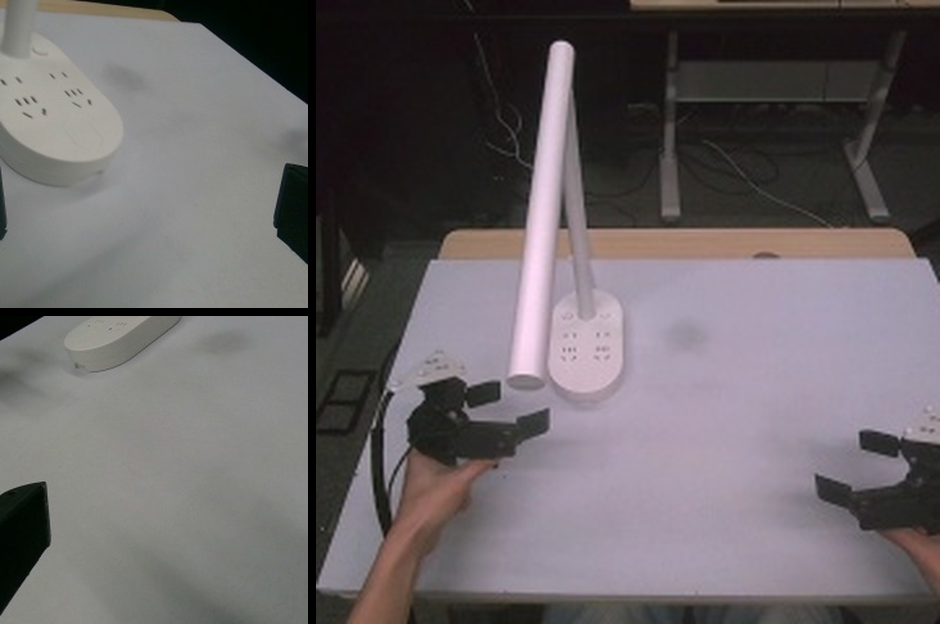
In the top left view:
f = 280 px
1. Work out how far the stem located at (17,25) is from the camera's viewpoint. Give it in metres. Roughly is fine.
Depth: 0.20 m.
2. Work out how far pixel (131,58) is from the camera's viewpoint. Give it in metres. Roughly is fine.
Depth: 0.39 m.
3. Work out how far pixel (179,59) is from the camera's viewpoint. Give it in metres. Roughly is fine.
Depth: 0.46 m.
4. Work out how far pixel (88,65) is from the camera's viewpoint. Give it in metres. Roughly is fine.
Depth: 0.33 m.
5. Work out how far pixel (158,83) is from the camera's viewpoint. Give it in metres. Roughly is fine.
Depth: 0.38 m.
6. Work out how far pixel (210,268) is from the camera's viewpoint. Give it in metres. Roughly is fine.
Depth: 0.22 m.
